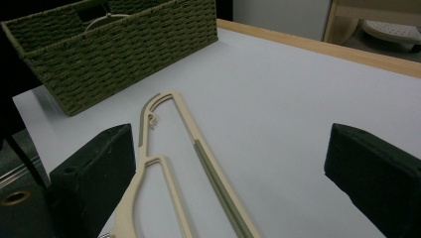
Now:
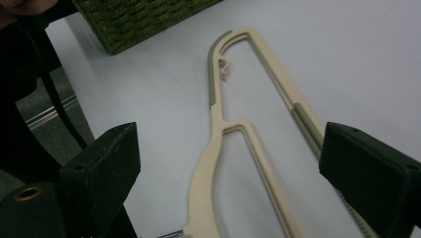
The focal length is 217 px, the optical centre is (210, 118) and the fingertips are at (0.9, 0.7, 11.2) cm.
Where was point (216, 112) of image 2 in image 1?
[142, 151]
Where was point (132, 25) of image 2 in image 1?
[86, 94]
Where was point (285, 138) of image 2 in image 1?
[188, 165]
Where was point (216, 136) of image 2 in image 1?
[140, 167]
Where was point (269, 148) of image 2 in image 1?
[177, 173]
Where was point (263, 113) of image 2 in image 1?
[176, 149]
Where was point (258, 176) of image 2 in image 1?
[169, 196]
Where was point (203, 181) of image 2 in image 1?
[127, 200]
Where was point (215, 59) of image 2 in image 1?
[146, 114]
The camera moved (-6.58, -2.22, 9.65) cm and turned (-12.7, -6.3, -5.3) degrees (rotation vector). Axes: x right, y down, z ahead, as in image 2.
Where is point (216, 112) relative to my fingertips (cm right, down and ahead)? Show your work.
Match in image 1: (142, 151)
Lens distortion: small
Without the rotation = (142, 151) rotated by (12.7, 6.3, 5.3) degrees = (167, 97)
Disparity in x = 167 − 216 = -49 px
Pixels from centre = 167 − 210 = -43 px
Depth = (focal length × move right − pixels from centre × move ahead) ÷ disparity = (217 × (-6.58) − (-43) × 9.65) ÷ (-49) = (-1427.86 − (-414.95)) ÷ (-49) = -1012.91 ÷ (-49) = 20.7 cm
Right of the camera = (x − centre x) × depth ÷ focal length = (216 − 210) × 20.7 ÷ 217 = 0.6 cm
Down from the camera = (y − centre y) × depth ÷ focal length = (112 − 118) × 20.7 ÷ 217 = -0.6 cm
From the fingertips = (right, down, depth) − fingertips = (0.6, -0.6, 20.7) − (0.9, 0.7, 11.2) = (-0.3, -1.3, 9.5) cm
If I closed now, would that point be between the fingertips? no
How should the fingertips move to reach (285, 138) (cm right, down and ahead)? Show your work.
Match in image 1: (188, 165)
Lens distortion: small
Without the rotation = (188, 165) rotated by (12.7, 6.3, 5.3) degrees = (210, 115)
Disparity in x = 210 − 285 = -75 px
Pixels from centre = 210 − 210 = 0 px
Depth = (focal length × move right − pixels from centre × move ahead) ÷ disparity = (217 × (-6.58) − 0 × 9.65) ÷ (-75) = (-1427.86 − 0) ÷ (-75) = -1427.86 ÷ (-75) = 19.0 cm
Right of the camera = (x − centre x) × depth ÷ focal length = (285 − 210) × 19.0 ÷ 217 = 6.6 cm
Down from the camera = (y − centre y) × depth ÷ focal length = (138 − 118) × 19.0 ÷ 217 = 1.8 cm
From the fingertips = (right, down, depth) − fingertips = (6.6, 1.8, 19.0) − (0.9, 0.7, 11.2) = (5.7, 1.1, 7.8) cm
If I closed now, would that point be between the fingertips? no
